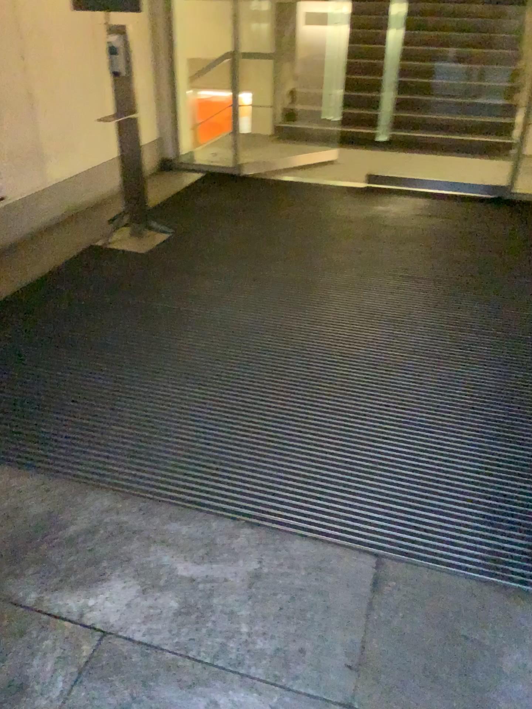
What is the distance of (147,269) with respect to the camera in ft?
12.2

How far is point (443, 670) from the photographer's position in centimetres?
151

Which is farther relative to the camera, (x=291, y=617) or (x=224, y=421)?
(x=224, y=421)

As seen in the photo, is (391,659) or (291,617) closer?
(391,659)

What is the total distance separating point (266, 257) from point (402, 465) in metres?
2.09

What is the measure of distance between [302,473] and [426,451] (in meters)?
0.51

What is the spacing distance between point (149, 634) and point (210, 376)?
1.29 m

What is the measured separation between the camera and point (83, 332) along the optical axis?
9.88 ft

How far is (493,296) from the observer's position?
349 cm

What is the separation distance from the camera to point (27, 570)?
69.3 inches

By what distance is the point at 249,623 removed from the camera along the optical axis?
1617mm

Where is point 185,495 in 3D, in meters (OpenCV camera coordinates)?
(-0.27, 0.52, 2.03)

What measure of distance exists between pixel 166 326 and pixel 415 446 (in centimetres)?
145

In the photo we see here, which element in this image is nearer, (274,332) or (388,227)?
(274,332)

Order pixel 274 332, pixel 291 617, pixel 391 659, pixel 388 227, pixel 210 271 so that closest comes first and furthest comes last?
pixel 391 659
pixel 291 617
pixel 274 332
pixel 210 271
pixel 388 227

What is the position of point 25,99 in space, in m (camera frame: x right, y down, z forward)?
(-1.56, -1.61, 3.83)

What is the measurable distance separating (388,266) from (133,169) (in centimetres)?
189

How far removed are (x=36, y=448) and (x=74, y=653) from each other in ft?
2.90

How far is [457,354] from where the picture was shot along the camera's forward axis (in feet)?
9.50

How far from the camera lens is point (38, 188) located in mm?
4109

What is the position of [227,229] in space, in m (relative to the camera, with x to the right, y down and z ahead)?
(-0.28, -0.87, 4.38)

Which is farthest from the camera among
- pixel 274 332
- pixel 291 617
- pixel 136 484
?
pixel 274 332

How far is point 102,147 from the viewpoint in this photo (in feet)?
15.5
